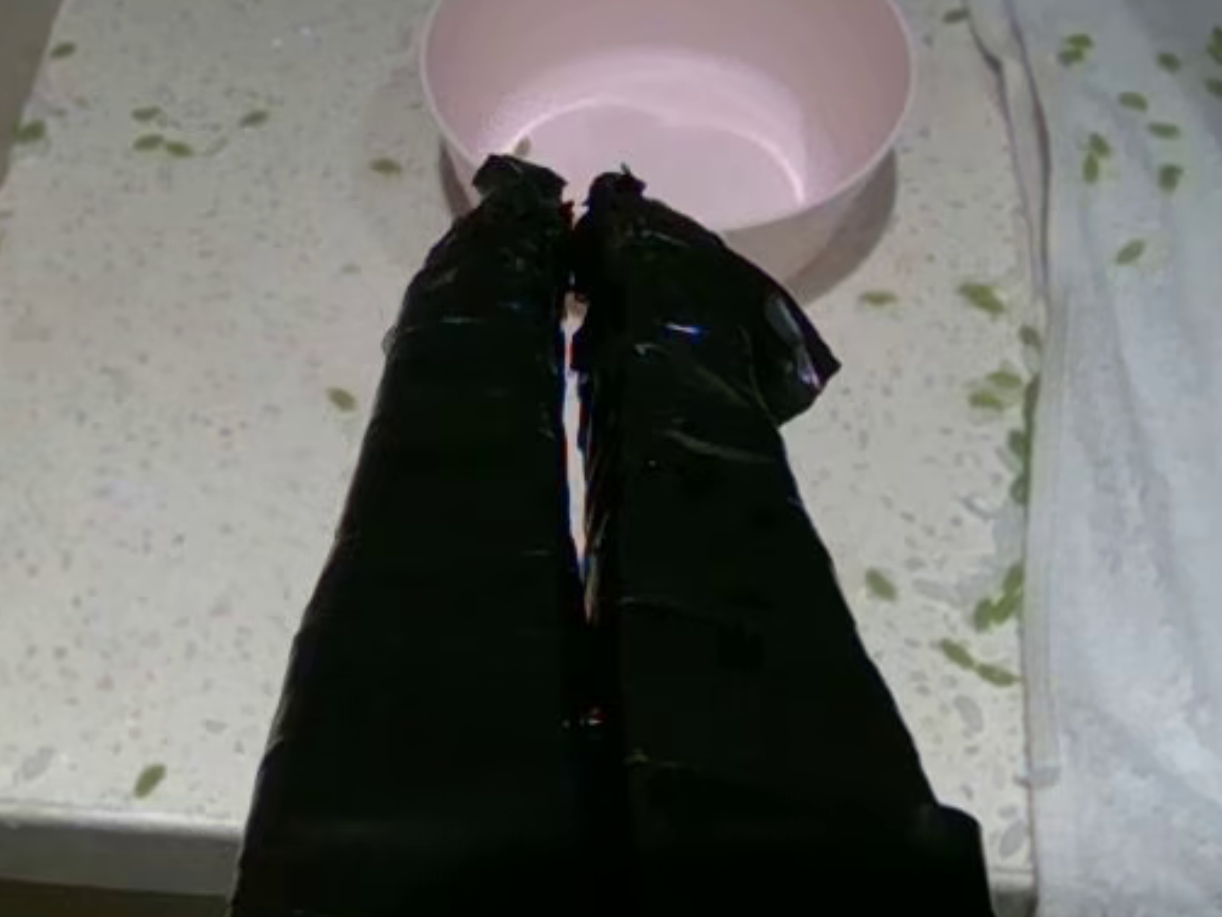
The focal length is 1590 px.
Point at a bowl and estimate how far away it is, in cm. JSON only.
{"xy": [667, 40], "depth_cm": 39.1}
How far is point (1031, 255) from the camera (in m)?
0.36
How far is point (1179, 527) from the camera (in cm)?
32.1
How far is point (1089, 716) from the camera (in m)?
0.30
